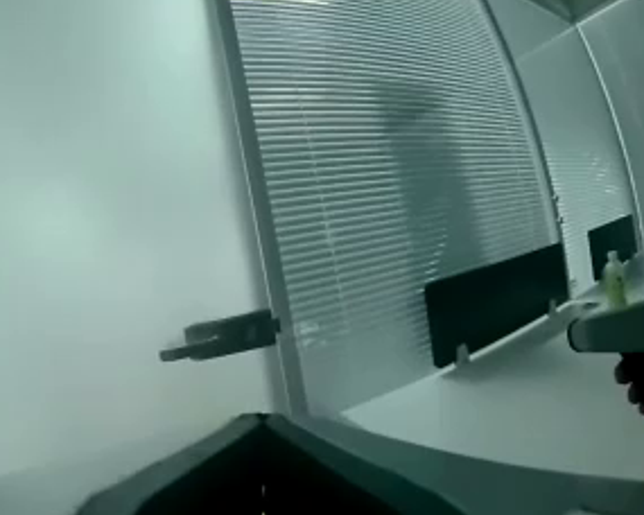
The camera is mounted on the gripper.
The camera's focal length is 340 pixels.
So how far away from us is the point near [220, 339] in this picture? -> 592mm.
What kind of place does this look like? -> It looks like an indoor room, probably an office, with a pale door next to a window covered by blinds.
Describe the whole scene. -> A pale door with a dark lever handle fills the left side, beside a glass panel with horizontal blinds. To the right there is a white surface with dark upright panels along it and a bottle of yellowish liquid. Part of a dark device shows along the bottom edge, and the whole picture has a greenish tint.
